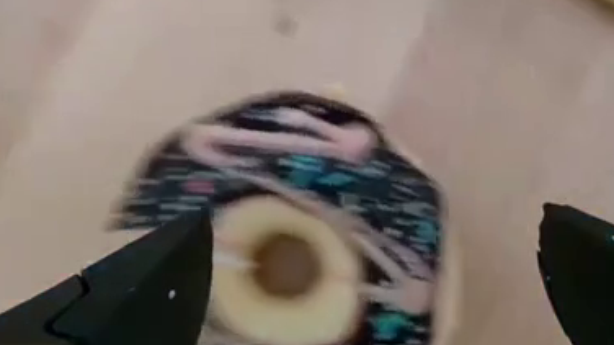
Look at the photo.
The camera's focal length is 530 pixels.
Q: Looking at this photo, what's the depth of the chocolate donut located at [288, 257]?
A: 11.7 centimeters.
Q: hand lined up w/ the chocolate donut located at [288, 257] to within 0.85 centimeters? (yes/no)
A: No.
